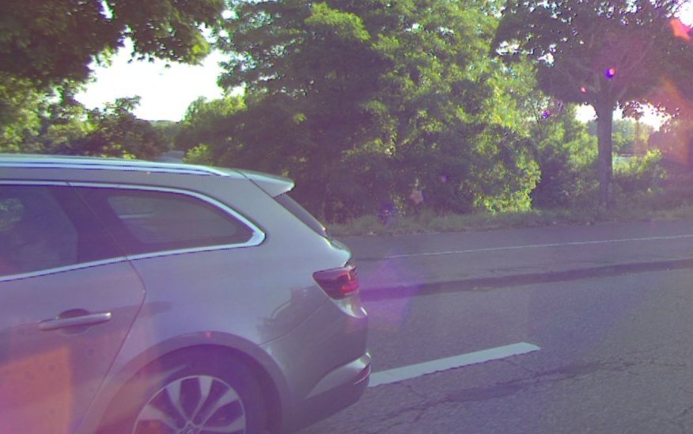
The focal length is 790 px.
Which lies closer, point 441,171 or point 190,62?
point 190,62

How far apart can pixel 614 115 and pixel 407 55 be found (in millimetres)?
12693

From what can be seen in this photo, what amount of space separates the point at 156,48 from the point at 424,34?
17.4m

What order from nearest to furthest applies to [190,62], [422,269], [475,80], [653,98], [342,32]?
[422,269] < [190,62] < [653,98] < [342,32] < [475,80]

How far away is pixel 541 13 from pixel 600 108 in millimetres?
2949

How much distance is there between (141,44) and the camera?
37.0ft

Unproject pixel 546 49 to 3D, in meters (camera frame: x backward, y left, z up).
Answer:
(-17.17, -4.53, 3.64)

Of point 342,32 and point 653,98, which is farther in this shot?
point 342,32

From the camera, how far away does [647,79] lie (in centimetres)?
1388

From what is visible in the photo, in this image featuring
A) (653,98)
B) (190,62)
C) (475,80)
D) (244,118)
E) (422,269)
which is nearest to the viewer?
(422,269)

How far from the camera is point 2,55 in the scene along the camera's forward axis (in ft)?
32.2

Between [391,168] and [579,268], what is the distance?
55.4 ft

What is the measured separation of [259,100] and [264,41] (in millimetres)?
2093

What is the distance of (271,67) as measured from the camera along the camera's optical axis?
25.4 metres

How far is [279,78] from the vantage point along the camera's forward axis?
2730cm

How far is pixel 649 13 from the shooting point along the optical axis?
13.5 m

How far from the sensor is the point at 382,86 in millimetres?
26073

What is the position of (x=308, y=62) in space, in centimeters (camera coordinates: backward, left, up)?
(-2786, 129, 525)

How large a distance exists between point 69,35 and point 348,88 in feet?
56.6

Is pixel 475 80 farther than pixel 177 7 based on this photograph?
Yes

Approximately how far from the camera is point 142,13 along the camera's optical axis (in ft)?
34.6

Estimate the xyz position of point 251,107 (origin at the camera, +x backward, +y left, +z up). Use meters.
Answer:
(-25.52, 2.94, 3.36)

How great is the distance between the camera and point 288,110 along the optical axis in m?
23.9
